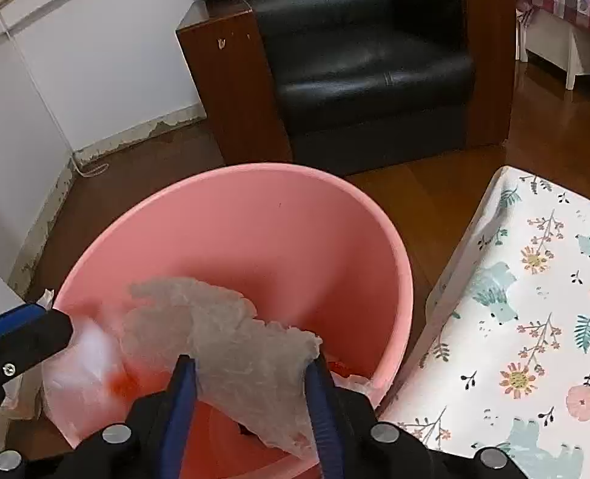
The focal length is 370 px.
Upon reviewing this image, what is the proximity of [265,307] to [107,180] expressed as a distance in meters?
1.368

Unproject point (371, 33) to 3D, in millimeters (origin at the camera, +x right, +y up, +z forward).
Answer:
(261, 662, 1055)

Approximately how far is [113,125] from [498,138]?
1.614 metres

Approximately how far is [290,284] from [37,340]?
237 millimetres

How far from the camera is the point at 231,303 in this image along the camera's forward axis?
13.5 centimetres

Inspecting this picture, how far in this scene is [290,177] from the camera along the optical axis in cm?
26.0

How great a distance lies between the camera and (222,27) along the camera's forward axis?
727 millimetres

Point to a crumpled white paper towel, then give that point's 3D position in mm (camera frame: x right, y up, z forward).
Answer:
[241,346], at (-17, -36, 120)

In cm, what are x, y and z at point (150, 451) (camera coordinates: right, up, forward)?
(-3.1, -4.6, 6.7)

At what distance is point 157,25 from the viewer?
4.254 ft

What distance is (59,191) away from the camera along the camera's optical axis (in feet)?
4.612

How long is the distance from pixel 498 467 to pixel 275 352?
0.077m

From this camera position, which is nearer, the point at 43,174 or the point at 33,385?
the point at 33,385

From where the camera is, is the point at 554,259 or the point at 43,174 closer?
the point at 554,259

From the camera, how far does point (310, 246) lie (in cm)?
29.3

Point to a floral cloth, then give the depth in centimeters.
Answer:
(551,353), 16.7 centimeters

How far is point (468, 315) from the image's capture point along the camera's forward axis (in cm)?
18.8

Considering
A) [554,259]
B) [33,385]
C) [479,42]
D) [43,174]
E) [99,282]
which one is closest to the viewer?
[554,259]

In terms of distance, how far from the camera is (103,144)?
1611mm
